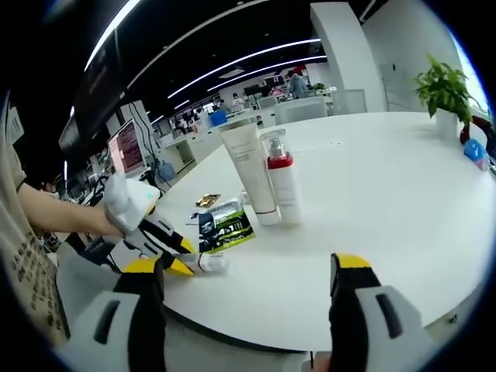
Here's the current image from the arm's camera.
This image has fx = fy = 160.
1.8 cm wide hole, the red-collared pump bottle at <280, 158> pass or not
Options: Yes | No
No

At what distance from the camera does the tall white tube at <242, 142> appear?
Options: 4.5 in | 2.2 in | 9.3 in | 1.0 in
9.3 in

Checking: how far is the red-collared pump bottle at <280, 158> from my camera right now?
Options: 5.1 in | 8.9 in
8.9 in

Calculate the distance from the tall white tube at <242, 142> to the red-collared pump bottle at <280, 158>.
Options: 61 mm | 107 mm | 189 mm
61 mm

